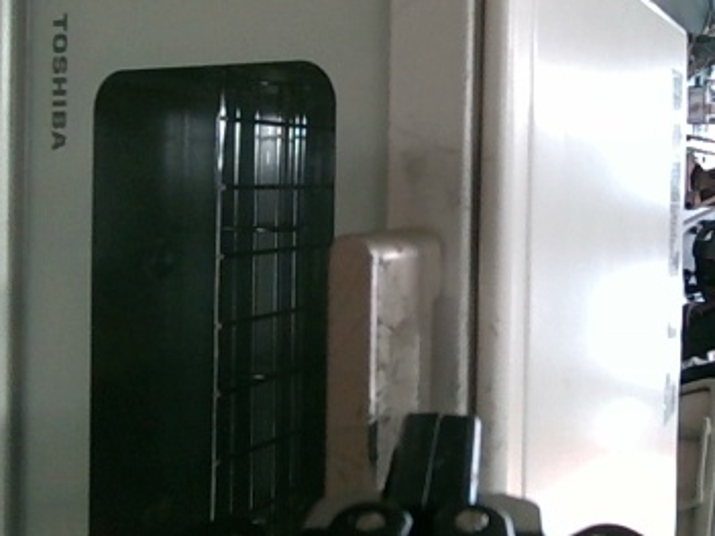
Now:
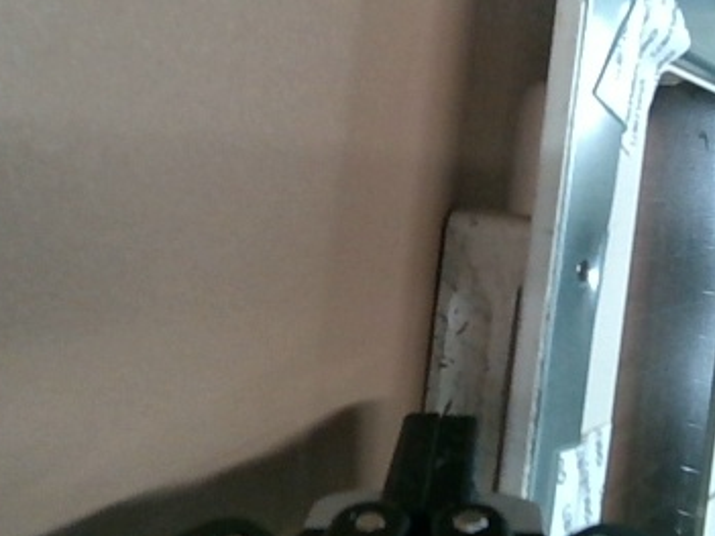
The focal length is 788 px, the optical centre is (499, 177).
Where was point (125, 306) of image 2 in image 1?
out of view
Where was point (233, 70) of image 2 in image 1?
out of view
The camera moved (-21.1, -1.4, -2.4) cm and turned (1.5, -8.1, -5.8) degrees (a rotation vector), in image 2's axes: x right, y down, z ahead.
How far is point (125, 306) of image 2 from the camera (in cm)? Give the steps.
In image 1: out of view, so can't triangulate
Estimated depth ≈ 12.1 cm
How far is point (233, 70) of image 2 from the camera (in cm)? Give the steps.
In image 1: out of view, so can't triangulate
Estimated depth ≈ 13.4 cm
